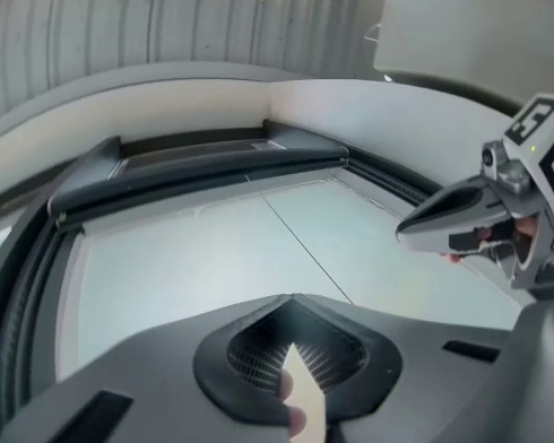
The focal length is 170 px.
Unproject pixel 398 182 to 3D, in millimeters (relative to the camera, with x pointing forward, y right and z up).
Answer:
(402, 338, 108)

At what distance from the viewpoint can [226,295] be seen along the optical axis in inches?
9.08

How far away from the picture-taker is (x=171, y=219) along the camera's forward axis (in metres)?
0.352

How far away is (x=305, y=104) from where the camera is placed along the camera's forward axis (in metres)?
0.712

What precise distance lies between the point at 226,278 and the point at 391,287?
0.884 ft

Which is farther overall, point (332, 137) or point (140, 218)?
point (332, 137)

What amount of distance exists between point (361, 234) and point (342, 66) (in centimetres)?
186.7

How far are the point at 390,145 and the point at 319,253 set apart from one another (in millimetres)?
439

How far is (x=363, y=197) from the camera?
0.491m

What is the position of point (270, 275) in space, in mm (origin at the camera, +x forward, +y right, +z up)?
(263, -10, -85)

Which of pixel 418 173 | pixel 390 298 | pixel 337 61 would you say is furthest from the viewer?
pixel 337 61

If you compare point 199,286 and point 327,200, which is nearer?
point 199,286

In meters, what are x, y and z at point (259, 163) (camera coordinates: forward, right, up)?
(0.396, -0.043, 0.140)

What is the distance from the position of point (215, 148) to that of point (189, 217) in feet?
2.298

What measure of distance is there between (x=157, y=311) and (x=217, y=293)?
0.295 ft

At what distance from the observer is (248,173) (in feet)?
1.244

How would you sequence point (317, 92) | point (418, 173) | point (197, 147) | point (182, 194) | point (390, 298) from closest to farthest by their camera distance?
point (390, 298), point (182, 194), point (418, 173), point (317, 92), point (197, 147)

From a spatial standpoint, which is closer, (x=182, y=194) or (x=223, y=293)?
(x=223, y=293)

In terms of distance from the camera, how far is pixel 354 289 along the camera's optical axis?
0.794 feet

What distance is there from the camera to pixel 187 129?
2.777ft

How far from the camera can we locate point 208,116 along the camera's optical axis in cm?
86.5

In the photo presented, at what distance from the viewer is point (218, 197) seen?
1.337 feet

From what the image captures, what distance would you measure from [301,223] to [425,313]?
0.951 feet
